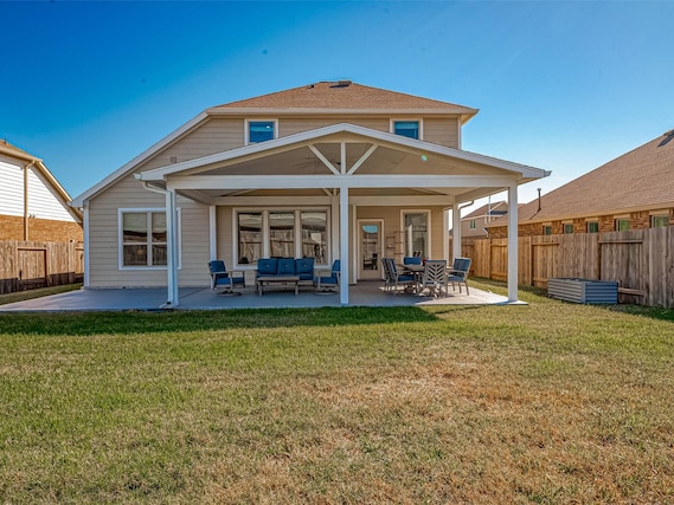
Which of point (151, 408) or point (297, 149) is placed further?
point (297, 149)

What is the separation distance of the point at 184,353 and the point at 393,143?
6.10 m

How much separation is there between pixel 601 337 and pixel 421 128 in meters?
9.44

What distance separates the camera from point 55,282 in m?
15.5

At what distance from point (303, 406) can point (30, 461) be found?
78.3 inches

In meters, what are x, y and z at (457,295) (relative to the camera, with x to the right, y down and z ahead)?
(3.15, 1.11, 11.23)

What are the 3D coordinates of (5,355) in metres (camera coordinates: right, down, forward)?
(-4.31, 1.34, 5.38)

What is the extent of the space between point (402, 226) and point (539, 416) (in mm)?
11733

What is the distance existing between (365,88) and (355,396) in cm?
1414

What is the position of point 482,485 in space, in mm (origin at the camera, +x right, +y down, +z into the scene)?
(861, 1383, 2549)

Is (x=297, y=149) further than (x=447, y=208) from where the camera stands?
No

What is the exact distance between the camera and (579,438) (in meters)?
3.17

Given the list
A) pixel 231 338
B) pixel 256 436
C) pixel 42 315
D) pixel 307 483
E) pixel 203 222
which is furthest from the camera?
pixel 203 222

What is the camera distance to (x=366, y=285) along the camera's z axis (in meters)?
13.6

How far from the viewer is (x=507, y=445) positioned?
306 centimetres

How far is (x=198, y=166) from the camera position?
9039 mm

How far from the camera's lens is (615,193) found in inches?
660

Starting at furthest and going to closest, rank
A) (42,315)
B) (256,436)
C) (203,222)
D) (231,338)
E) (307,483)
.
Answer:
(203,222) → (42,315) → (231,338) → (256,436) → (307,483)

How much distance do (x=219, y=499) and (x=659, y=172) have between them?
18927 millimetres

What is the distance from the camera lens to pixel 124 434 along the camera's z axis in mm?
3149

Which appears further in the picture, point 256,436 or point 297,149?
point 297,149

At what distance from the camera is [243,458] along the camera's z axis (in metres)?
2.84

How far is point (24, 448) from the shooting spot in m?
2.93
